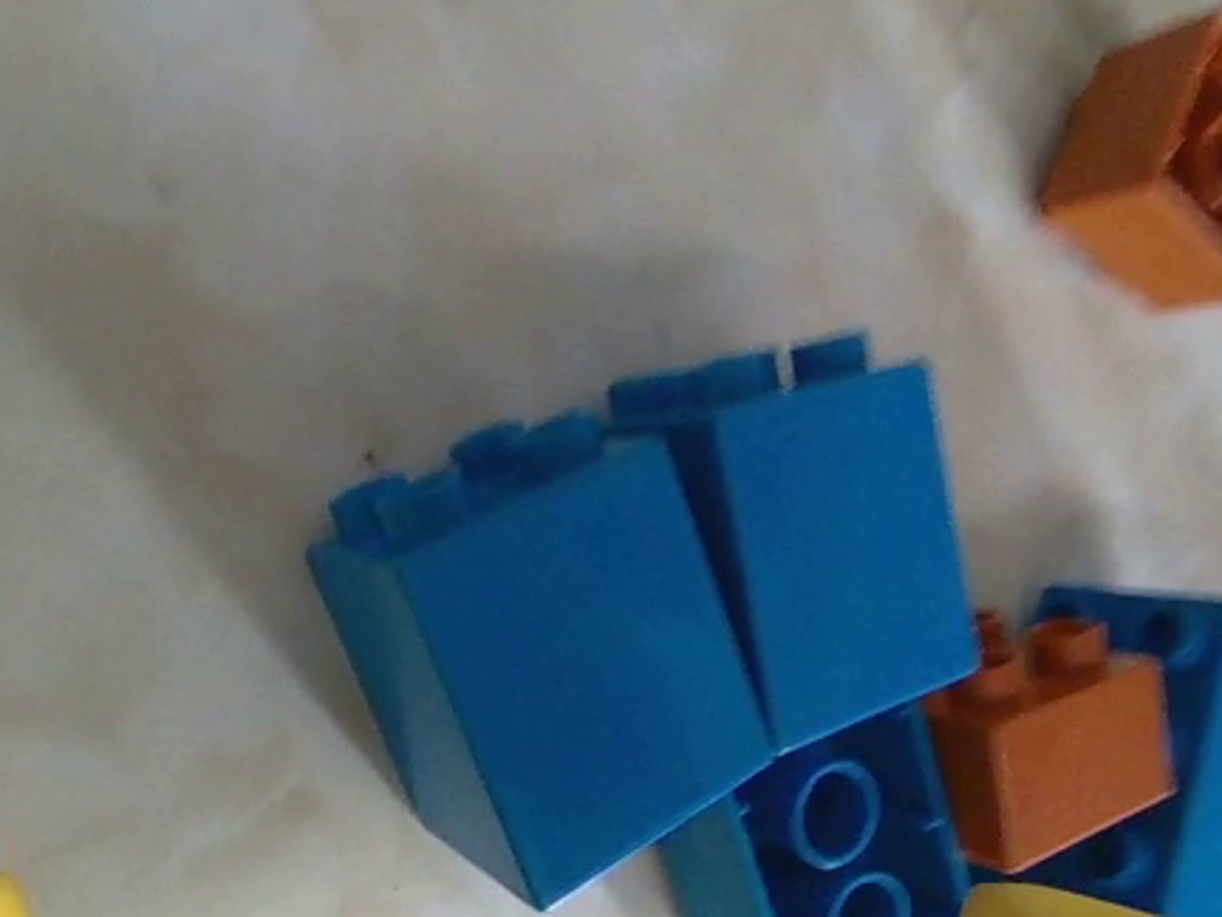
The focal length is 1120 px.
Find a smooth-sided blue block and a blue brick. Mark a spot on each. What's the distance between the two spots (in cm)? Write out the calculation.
Smooth-sided blue block: pixel (821, 881), depth: about 14.0 cm
Blue brick: pixel (816, 476), depth: about 12.3 cm
Difference across the image: about 5.0 cm
Depth difference = 14.0 - 12.3 = 1.7 cm
Distance = sqrt(difference across the image^2 + depth difference^2) = sqrt(5.0^2 + 1.7^2) = 5.3 cm
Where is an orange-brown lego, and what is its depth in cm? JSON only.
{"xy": [1192, 140], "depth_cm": 16.5}
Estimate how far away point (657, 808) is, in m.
0.11
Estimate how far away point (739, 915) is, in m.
0.14
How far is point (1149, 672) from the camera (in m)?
0.15
